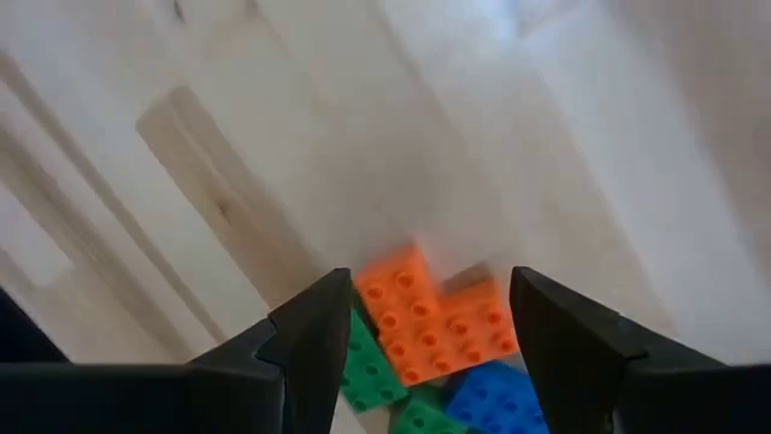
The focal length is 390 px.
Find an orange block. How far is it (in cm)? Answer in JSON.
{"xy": [446, 332], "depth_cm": 18.6}
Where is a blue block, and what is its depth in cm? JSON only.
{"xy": [494, 405], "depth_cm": 19.5}
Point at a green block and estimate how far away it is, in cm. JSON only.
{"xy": [374, 387], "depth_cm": 20.1}
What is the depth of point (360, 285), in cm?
18.5
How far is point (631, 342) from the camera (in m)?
0.06
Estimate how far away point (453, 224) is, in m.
0.19
